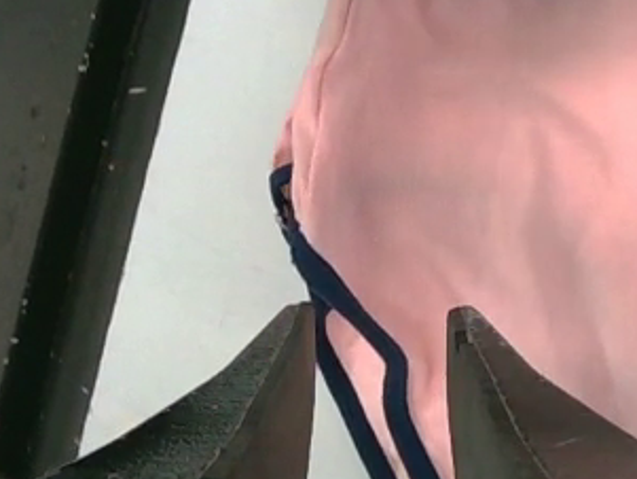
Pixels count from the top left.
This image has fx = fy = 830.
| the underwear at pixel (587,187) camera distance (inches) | 9.3 |
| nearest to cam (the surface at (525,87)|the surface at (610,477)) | surface at (610,477) |
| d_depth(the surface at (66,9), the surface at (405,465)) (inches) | 2.7 |
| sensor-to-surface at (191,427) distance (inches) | 3.7 |
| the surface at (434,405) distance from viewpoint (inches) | 9.5 |
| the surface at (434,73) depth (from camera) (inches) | 10.0 |
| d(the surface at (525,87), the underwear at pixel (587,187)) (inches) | 1.4 |
